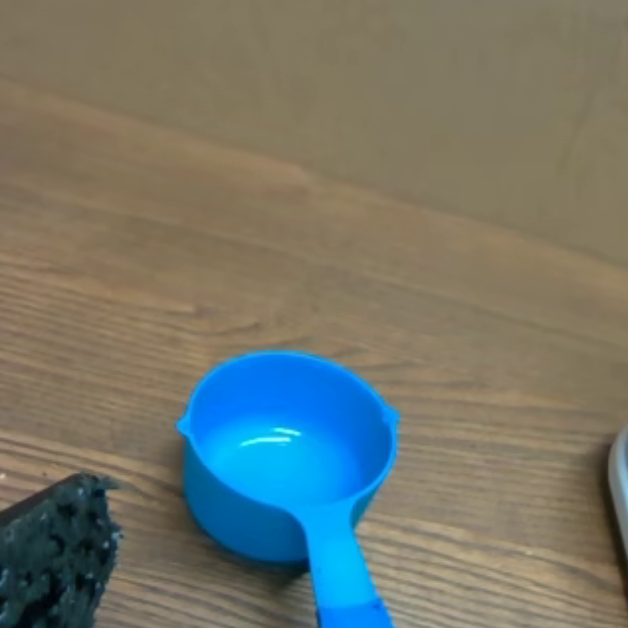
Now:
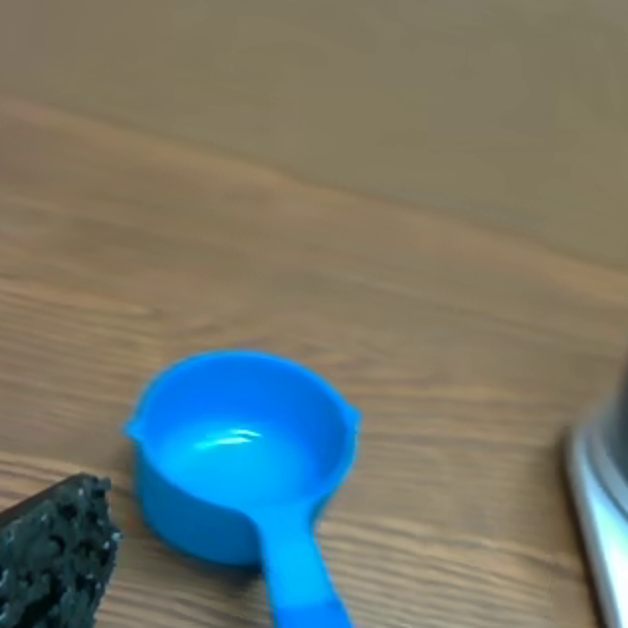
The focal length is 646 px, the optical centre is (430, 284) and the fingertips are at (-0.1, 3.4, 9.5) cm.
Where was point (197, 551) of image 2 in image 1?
[241, 548]
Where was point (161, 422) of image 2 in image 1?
[208, 420]
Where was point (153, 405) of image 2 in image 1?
[201, 402]
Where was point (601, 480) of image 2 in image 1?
out of view
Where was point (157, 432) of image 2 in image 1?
[204, 429]
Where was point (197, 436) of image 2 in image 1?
[242, 435]
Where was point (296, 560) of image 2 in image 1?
[339, 560]
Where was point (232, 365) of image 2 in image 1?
[277, 366]
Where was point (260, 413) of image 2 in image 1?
[303, 413]
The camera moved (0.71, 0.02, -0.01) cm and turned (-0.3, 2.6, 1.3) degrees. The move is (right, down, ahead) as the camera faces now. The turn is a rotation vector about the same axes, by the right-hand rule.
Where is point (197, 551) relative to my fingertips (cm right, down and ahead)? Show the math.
Same point in image 1: (241, 548)
Lens distortion: small, but the point shifts too little to triangulate reliably
Estimated depth ≈ 24.4 cm
Right of the camera ≈ -8.9 cm
Down from the camera ≈ 10.2 cm
Offset = (right, down, depth) − fingertips = (-8.9, 10.2, 24.4) − (-0.1, 3.4, 9.5) = (-8.8, 6.8, 14.9) cm
Between the fingers? no
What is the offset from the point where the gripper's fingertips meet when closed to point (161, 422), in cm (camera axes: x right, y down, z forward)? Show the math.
Same point in image 1: (208, 420)
Lens distortion: small
With the camera's turn undone = (208, 420) rotated by (0.3, -2.6, -1.3) degrees = (178, 424)
Parallax in x = 178 − 161 = 17 px
Pixels from centre = 178 − 430 = -252 px
Depth = (focal length × move right − pixels from centre × move ahead) ÷ parallax = (646 × 0.71 − (-252) × (-0.01)) ÷ 17 = (458.66 − 2.52) ÷ 17 = 456.14 ÷ 17 = 26.8 cm
Right of the camera = (x − centre x) × depth ÷ focal length = (161 − 430) × 26.8 ÷ 646 = -11.2 cm
Down from the camera = (y − centre y) × depth ÷ focal length = (422 − 284) × 26.8 ÷ 646 = 5.7 cm
Offset = (right, down, depth) − fingertips = (-11.2, 5.7, 26.8) − (-0.1, 3.4, 9.5) = (-11.1, 2.3, 17.3) cm
Between the fingers? no
